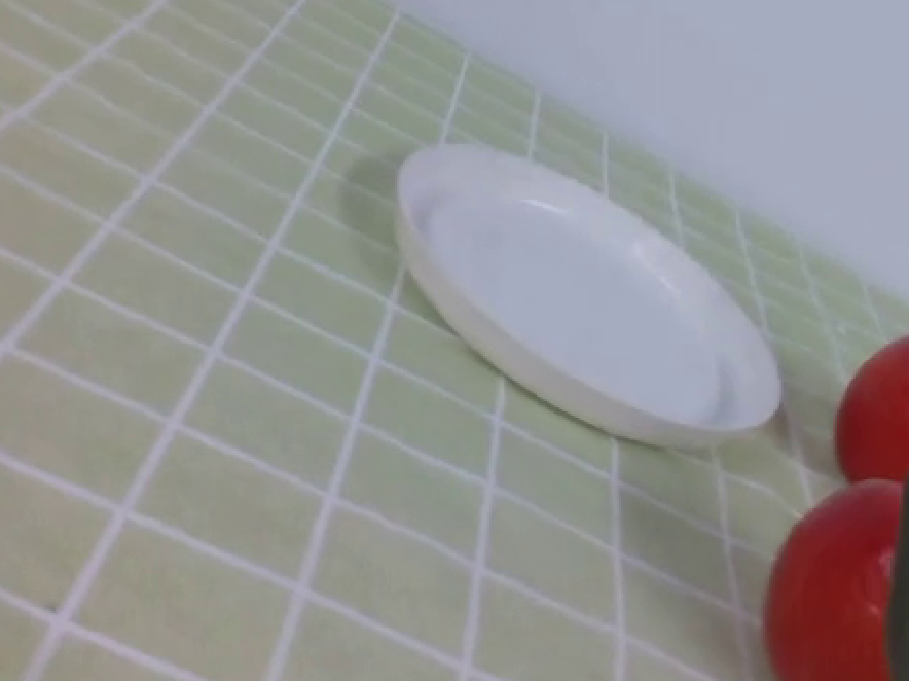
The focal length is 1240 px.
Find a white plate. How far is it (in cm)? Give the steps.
Pixel: (548, 276)
Edges: (398, 188), (768, 419)
Apparent size = √((768 − 398)² + (419 − 188)²) = 436 px
Real size ≈ 19.2 cm
Depth = focal length × real size / apparent size = 1240 × 19.2 / 436 = 54.6 cm
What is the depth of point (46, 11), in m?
0.573
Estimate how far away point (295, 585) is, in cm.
34.5
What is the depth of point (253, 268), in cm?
47.3
